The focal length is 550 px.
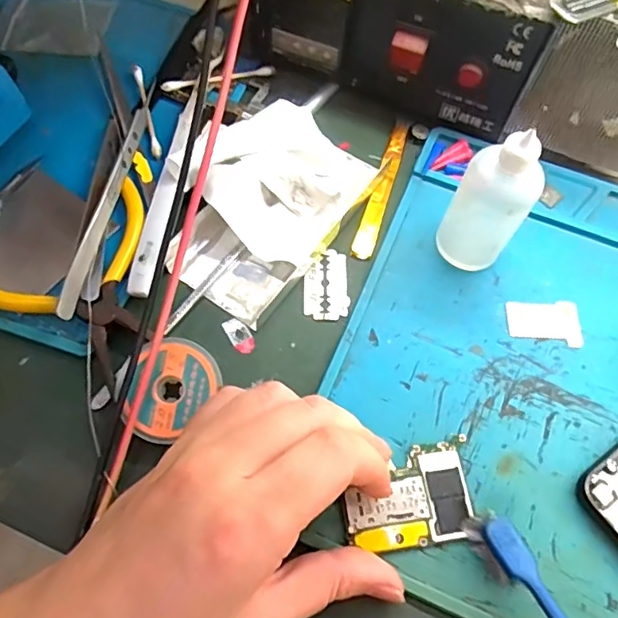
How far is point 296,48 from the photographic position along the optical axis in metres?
0.316

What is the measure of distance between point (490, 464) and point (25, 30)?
385 millimetres

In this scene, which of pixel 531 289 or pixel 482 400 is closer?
pixel 482 400

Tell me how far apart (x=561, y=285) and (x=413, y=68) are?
0.144 meters

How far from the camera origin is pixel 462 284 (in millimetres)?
290

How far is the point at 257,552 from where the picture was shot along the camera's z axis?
174mm

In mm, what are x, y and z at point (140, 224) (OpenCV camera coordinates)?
(-89, -45, 291)

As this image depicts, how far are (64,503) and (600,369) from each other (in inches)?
10.07

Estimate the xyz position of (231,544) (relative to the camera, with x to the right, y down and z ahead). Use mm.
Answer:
(-24, 73, 170)

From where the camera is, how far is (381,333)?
27.5 centimetres

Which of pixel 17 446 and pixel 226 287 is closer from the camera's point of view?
pixel 17 446

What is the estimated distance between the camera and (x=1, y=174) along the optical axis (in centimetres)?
30.1

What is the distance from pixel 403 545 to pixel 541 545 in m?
0.060

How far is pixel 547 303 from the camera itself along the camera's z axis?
0.287 m

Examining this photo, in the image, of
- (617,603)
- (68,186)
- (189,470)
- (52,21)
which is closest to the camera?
(189,470)

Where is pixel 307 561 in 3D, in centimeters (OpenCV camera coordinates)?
(0.0, 9.7, 21.0)

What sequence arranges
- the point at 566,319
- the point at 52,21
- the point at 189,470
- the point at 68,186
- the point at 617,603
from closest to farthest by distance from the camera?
1. the point at 189,470
2. the point at 617,603
3. the point at 566,319
4. the point at 68,186
5. the point at 52,21

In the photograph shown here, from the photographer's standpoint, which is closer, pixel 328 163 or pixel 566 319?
pixel 566 319

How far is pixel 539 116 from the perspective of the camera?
0.314 metres

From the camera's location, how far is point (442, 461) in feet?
0.803

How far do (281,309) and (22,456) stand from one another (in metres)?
0.135

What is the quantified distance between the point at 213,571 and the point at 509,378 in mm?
167

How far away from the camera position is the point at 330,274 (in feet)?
0.961
